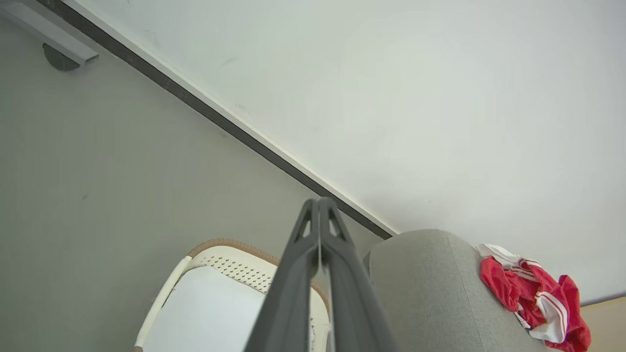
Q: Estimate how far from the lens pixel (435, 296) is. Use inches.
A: 19.7 in
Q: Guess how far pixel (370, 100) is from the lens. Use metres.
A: 0.628 m
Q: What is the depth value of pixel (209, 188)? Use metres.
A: 0.600 m
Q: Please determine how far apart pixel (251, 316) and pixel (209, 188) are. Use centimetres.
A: 32.0 cm
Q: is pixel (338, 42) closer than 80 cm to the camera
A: yes
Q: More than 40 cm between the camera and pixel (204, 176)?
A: yes
